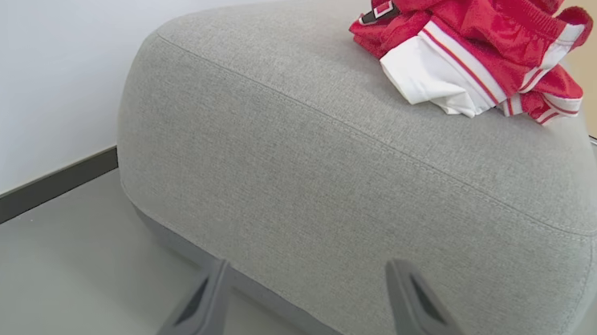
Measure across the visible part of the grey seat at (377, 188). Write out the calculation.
Actual size ≈ 49.2 cm
Edges: (137, 54), (588, 306)
Size in the image = sqrt((588 - 137)^2 + (306 - 54)^2) = 517 px
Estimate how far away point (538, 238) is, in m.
0.303
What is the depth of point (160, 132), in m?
0.406
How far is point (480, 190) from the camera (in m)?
0.312
